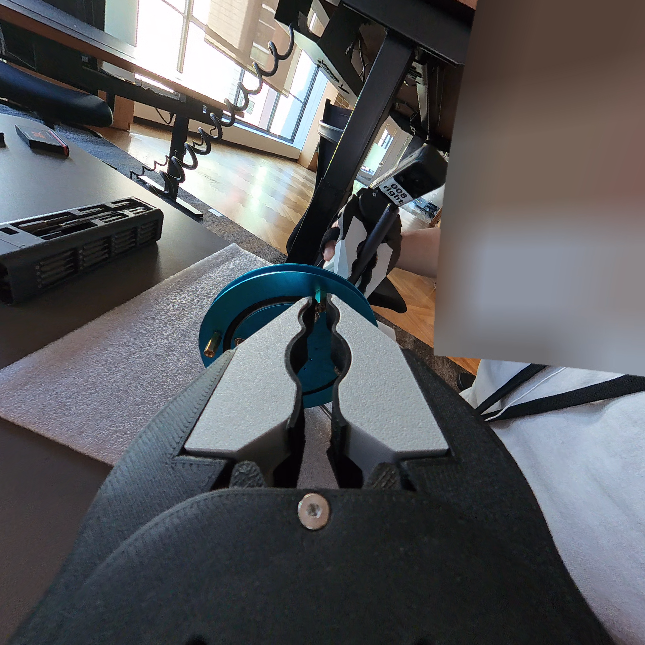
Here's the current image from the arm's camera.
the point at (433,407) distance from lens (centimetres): 7.4
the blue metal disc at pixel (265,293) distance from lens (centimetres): 15.7
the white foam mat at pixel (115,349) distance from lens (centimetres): 19.6
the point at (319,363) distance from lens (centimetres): 18.1
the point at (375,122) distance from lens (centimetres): 60.3
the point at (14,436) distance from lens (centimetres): 13.8
